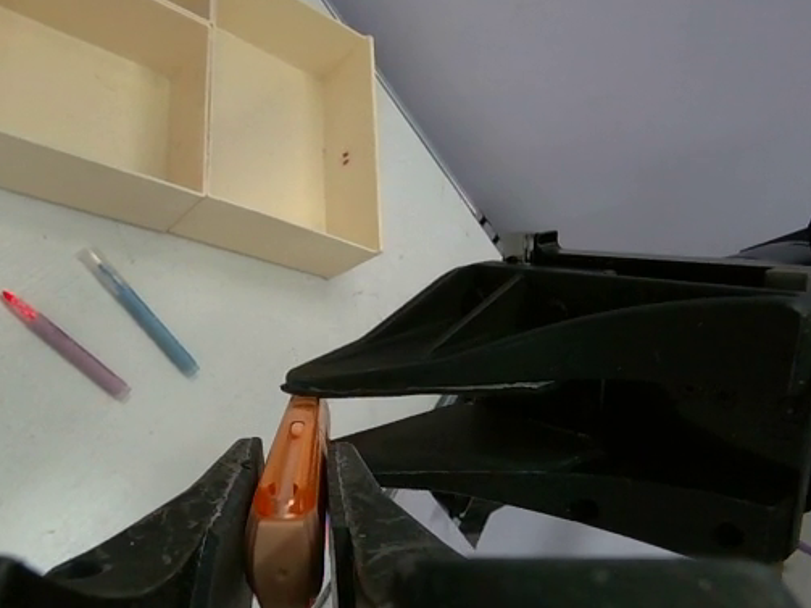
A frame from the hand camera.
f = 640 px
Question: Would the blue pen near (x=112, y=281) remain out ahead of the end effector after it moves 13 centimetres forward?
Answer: Yes.

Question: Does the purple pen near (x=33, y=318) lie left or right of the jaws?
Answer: With respect to the fingers, the purple pen near (x=33, y=318) is located on the left.

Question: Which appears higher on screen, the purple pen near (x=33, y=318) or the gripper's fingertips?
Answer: The purple pen near (x=33, y=318) is higher in the image.

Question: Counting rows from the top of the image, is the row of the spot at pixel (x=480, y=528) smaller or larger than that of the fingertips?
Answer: The row number is larger for the spot at pixel (x=480, y=528).

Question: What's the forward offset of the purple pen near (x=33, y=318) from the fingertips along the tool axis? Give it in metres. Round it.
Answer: To be level with the purple pen near (x=33, y=318), the gripper must still advance 0.22 metres.

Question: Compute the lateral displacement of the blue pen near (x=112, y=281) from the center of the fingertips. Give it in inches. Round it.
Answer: The off-center distance of the blue pen near (x=112, y=281) from the gripper centerline is 6 inches left.

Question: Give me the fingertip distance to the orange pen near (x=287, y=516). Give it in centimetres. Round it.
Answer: Distance from the claw tips to the orange pen near (x=287, y=516) is estimated at 4 centimetres.

